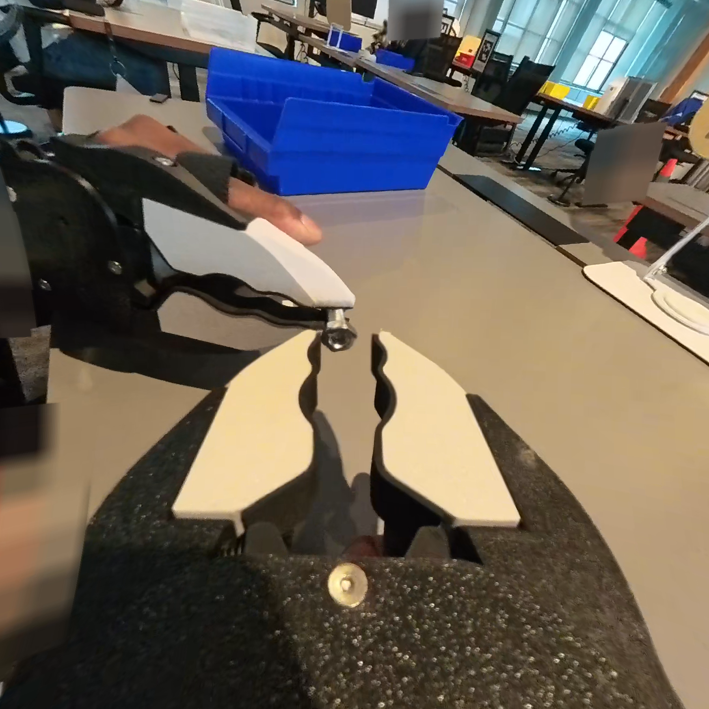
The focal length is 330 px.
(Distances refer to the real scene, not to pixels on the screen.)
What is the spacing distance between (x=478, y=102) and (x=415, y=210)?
2.720 meters

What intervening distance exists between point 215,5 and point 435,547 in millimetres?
2096

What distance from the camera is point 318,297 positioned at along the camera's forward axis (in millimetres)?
143

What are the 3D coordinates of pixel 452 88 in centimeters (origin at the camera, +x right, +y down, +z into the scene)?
(81.5, -221.6, 275.0)

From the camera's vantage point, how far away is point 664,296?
1.430 feet

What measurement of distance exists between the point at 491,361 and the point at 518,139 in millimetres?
6133

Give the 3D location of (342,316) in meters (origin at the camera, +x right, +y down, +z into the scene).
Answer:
(-0.006, -0.017, 0.149)

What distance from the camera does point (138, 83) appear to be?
138.0 cm

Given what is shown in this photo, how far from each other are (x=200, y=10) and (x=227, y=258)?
6.380 feet

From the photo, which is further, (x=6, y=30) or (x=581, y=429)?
(x=6, y=30)

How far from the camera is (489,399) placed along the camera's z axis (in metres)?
0.248

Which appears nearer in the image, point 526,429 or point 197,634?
point 197,634

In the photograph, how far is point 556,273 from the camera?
1.407 feet

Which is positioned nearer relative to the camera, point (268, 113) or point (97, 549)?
point (97, 549)

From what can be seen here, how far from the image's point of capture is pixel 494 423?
84 mm

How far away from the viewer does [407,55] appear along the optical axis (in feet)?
10.196

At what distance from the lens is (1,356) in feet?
0.688

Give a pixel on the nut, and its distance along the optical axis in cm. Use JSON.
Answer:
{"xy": [338, 339], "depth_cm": 14.3}
